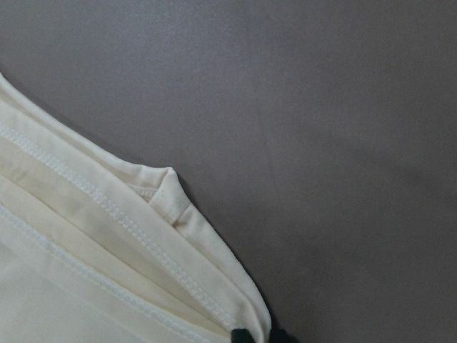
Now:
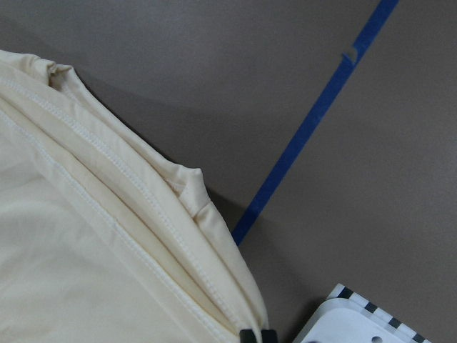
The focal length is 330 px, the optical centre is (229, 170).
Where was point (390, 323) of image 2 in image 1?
out of view
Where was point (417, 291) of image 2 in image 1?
out of view
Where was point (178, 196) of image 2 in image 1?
moved
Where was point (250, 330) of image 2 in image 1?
moved
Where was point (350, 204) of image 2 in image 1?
out of view
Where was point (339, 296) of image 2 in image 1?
out of view
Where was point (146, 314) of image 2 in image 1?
out of view
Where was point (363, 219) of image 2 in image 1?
out of view
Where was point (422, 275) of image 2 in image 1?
out of view
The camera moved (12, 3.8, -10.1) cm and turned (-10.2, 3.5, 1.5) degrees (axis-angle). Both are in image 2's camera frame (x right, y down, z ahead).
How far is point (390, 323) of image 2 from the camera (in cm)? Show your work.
In image 1: out of view, so can't triangulate
Depth by eye ≈ 23.4 cm
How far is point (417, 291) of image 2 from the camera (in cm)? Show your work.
In image 1: out of view, so can't triangulate
Depth by eye ≈ 23.0 cm
